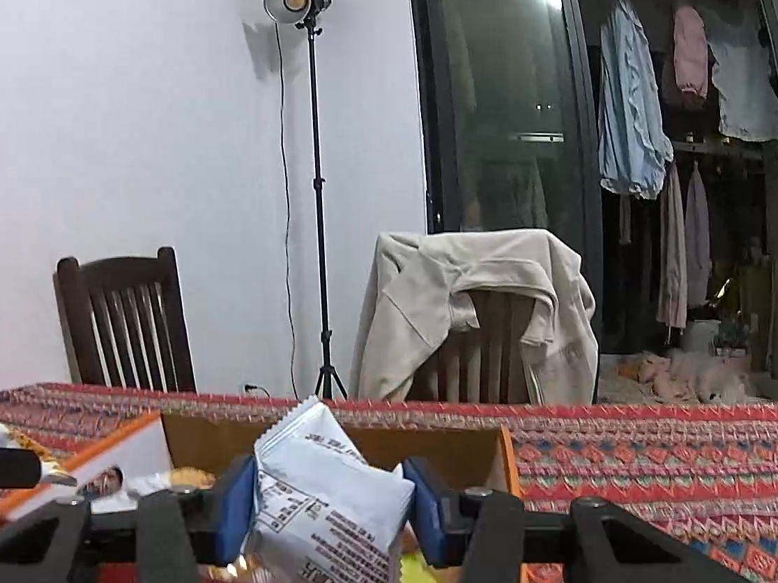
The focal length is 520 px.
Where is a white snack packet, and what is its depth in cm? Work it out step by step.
Location: (328, 523)
Opposite edges: (256, 498), (408, 508)
Apparent size = sqrt((408 - 256)**2 + (508 - 498)**2) = 152 px
Real size ~ 3.7 cm
Depth = focal length * real size / apparent size = 520 * 3.7 / 152 = 12.7 cm
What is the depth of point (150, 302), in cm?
120.6
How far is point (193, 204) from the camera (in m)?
1.392
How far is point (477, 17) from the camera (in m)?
1.733
